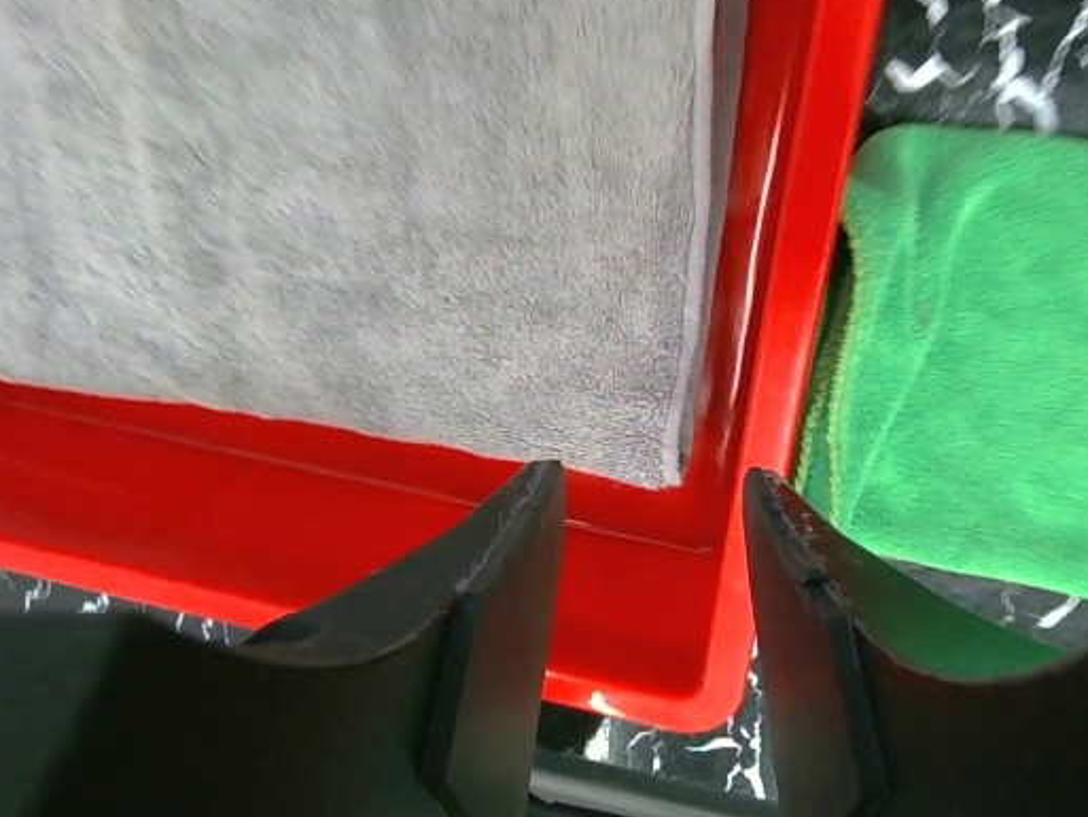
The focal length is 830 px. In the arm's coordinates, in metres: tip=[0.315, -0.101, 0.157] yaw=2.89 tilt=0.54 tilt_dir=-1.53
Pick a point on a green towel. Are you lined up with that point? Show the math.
Green towel: pixel (1076, 391)
Spot straight below the gripper: (726, 299)
Offset right in the picture ≈ 0.113 m
Offset up in the picture ≈ -0.021 m
Picture right, in the arm's axes = (cos(yaw), sin(yaw)) = (cos(2.89), sin(2.89)) = (-0.969, 0.249)
Picture up, in the arm's axes = (-sin(yaw), cos(yaw)) = (-0.249, -0.969)
Move = offset right × picture right + offset up × picture up = 0.113 × (-0.969, 0.249) + (-0.021) × (-0.249, -0.969) = (-0.104, 0.048) m
Goal = tip + move = (0.315, -0.101) + (-0.104, 0.048) = (0.211, -0.053) m
Length of the move = √((-0.104)² + 0.048²) = 0.115 m
Lined up (within 0.02 m)? 0.115 ≥ 0.02, so no
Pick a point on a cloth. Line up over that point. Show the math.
Cloth: pixel (355, 147)
Spot straight below the gripper: (726, 299)
Offset right in the picture ≈ -0.120 m
Offset up in the picture ≈ 0.048 m
Picture right, in the arm's axes = (cos(yaw), sin(yaw)) = (cos(2.89), sin(2.89)) = (-0.969, 0.249)
Picture up, in the arm's axes = (-sin(yaw), cos(yaw)) = (-0.249, -0.969)
Move = offset right × picture right + offset up × picture up = -0.120 × (-0.969, 0.249) + 0.048 × (-0.249, -0.969) = (0.104, -0.076) m
Goal = tip + move = (0.315, -0.101) + (0.104, -0.076) = (0.419, -0.177) m
Length of the move = √(0.104² + (-0.076)²) = 0.129 m
Already lined up (within 0.02 m)? 0.129 ≥ 0.02, so no
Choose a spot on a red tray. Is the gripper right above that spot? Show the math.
Red tray: pixel (232, 518)
Spot straight below the gripper: (726, 299)
Offset right in the picture ≈ -0.182 m
Offset up in the picture ≈ -0.089 m
Picture right, in the arm's axes = (cos(yaw), sin(yaw)) = (cos(2.89), sin(2.89)) = (-0.969, 0.249)
Picture up, in the arm's axes = (-sin(yaw), cos(yaw)) = (-0.249, -0.969)
Move = offset right × picture right + offset up × picture up = -0.182 × (-0.969, 0.249) + (-0.089) × (-0.249, -0.969) = (0.199, 0.041) m
Goal = tip + move = (0.315, -0.101) + (0.199, 0.041) = (0.514, -0.060) m
Length of the move = √(0.199² + 0.041²) = 0.203 m
Lined up (within 0.02 m)? 0.203 ≥ 0.02, so no
